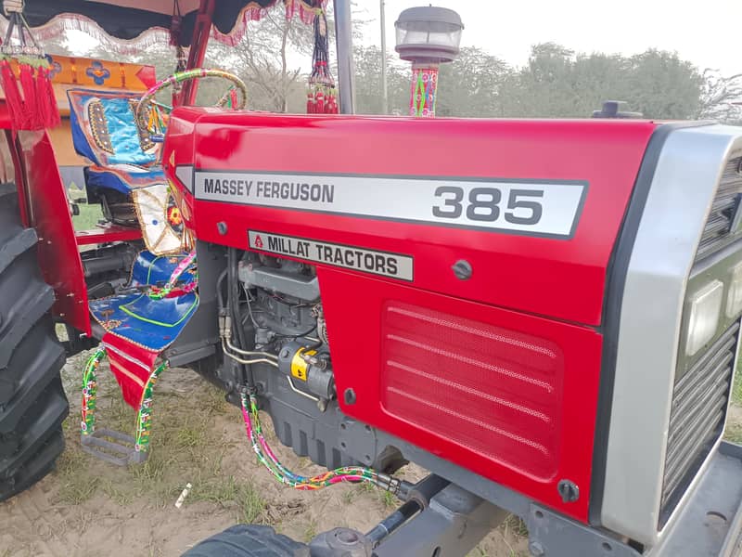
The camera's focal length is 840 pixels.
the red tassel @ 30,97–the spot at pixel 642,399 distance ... 2.1 metres
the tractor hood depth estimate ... 1.9 metres
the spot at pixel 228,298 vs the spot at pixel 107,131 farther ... The spot at pixel 107,131
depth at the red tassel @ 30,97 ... 2.7 metres
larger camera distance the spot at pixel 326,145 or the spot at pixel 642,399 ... The spot at pixel 326,145
